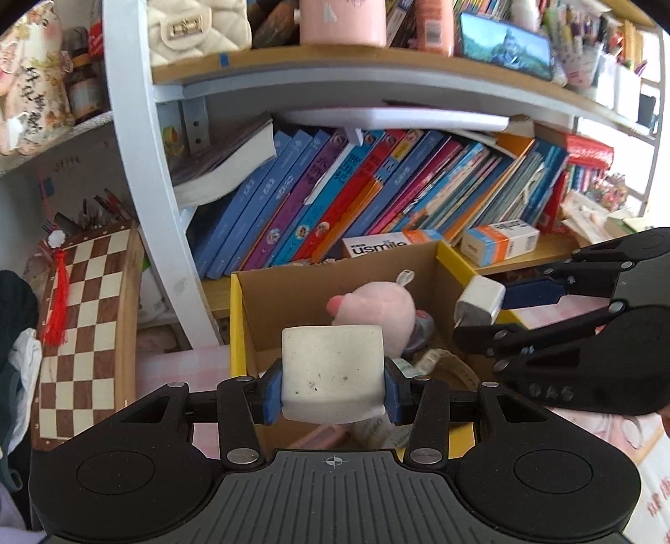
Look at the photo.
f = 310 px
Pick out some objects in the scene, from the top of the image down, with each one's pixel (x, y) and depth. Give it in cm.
- blue book: [431, 140], 37.6 cm
- red book: [449, 150], 38.3 cm
- blue book: [555, 162], 43.7 cm
- blue book: [483, 188], 43.3 cm
- blue book: [264, 191], 37.3 cm
- red book: [348, 193], 39.7 cm
- blue book: [312, 214], 40.1 cm
- blue book: [413, 216], 43.3 cm
- red book: [547, 220], 50.3 cm
- blue book: [205, 252], 39.8 cm
- open cardboard box: [265, 302], 32.8 cm
- pink plush toy: [388, 305], 27.7 cm
- wooden chessboard: [83, 381], 23.3 cm

